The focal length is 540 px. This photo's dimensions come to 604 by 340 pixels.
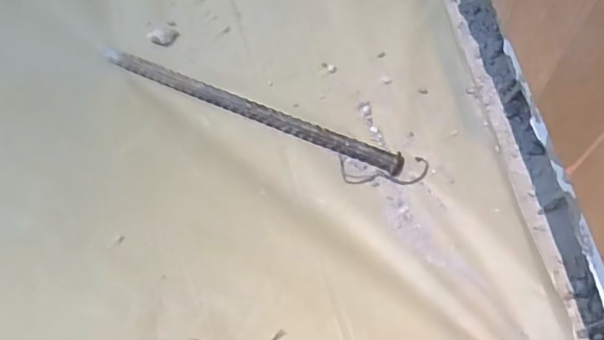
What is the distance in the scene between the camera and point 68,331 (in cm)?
42.6

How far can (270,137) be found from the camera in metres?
0.532

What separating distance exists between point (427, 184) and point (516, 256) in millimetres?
99

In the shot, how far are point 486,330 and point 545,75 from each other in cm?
22.0

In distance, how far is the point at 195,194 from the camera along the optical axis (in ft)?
1.622

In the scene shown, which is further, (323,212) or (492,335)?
(323,212)

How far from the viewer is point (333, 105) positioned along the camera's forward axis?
1.787 ft

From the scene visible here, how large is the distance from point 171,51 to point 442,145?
30.2 centimetres

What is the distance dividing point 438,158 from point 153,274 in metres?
0.278

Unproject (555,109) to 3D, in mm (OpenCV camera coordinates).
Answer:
(147, -35, 309)

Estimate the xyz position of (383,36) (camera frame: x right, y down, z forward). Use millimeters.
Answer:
(88, -143, 575)

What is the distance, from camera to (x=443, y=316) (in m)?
0.436

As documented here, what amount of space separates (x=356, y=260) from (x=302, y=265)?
47mm

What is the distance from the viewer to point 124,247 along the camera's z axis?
0.463 meters

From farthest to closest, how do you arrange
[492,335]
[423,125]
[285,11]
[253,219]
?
[285,11], [423,125], [253,219], [492,335]

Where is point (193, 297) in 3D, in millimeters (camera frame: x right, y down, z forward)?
(-89, 104, 440)

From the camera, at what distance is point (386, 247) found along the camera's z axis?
1.539 ft

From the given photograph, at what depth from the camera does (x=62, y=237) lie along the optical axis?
0.465 m

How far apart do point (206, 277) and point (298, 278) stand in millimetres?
76

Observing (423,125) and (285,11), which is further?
(285,11)

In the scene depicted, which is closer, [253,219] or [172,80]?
[253,219]

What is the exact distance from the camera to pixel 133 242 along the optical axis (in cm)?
46.6

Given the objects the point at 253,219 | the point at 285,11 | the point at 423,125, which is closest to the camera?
the point at 253,219
